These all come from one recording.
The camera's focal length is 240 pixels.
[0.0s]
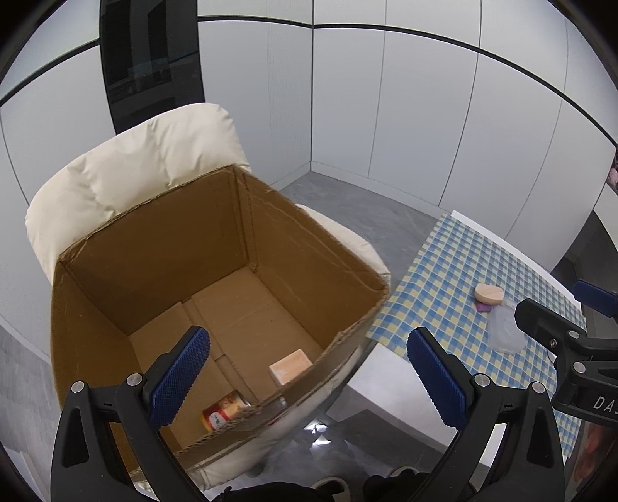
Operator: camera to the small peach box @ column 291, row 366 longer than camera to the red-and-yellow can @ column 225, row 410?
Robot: yes
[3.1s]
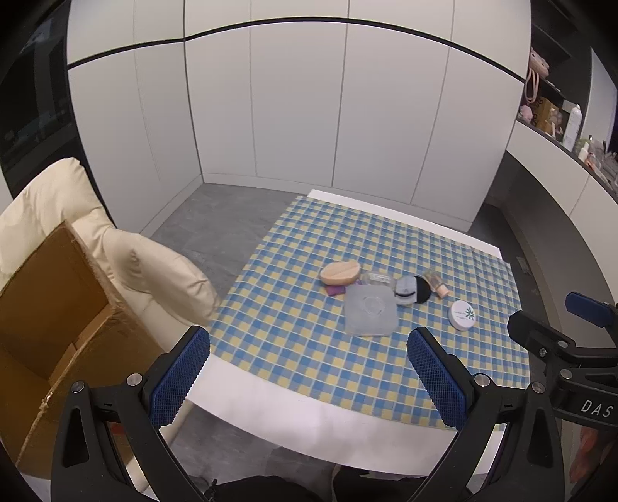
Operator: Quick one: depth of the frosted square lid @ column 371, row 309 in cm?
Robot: It's 34.1 centimetres away.
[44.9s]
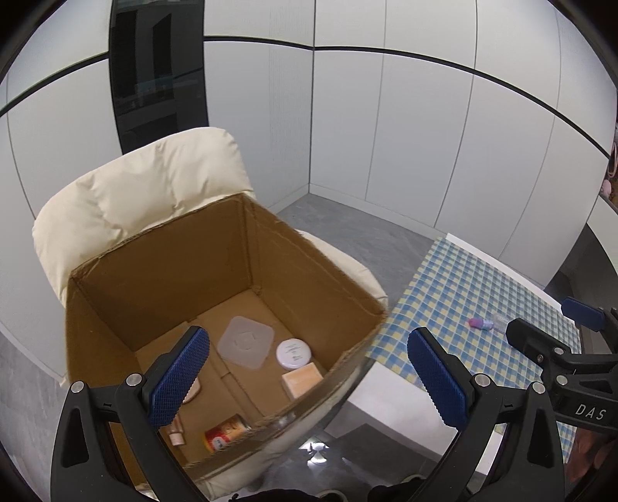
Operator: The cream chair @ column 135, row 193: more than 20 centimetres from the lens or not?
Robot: yes
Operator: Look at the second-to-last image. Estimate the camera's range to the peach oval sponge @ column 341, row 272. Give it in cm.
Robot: Its depth is about 37.7 centimetres.
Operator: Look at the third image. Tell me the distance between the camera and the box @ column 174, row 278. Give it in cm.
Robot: Roughly 33.5 centimetres from the viewpoint.
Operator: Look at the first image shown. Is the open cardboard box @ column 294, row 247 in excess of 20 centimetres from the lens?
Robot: yes
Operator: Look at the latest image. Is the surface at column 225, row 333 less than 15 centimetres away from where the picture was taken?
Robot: no
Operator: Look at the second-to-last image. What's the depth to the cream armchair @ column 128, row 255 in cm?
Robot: Depth: 34.5 centimetres.
